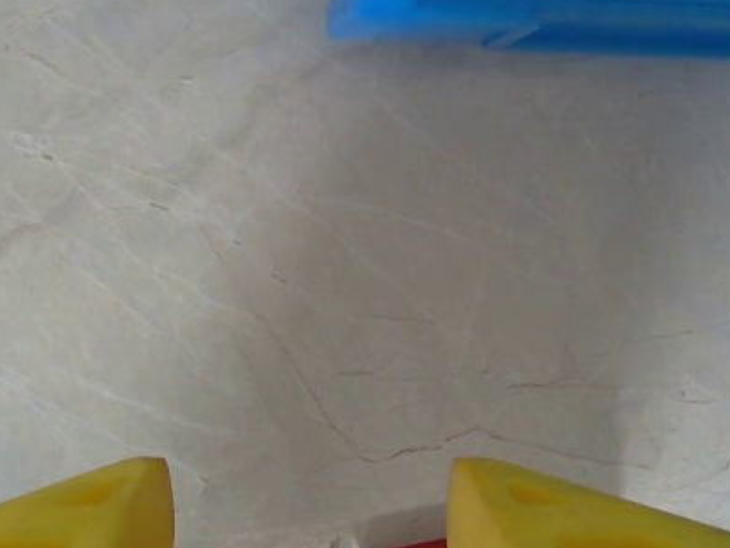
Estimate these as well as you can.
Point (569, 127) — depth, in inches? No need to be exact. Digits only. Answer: 9
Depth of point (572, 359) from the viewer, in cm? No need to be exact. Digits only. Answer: 23
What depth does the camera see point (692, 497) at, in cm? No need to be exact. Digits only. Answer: 25
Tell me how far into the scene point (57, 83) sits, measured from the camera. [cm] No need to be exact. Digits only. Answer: 18
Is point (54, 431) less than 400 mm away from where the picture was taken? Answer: yes
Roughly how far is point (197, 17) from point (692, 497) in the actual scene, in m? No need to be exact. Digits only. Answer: 0.21
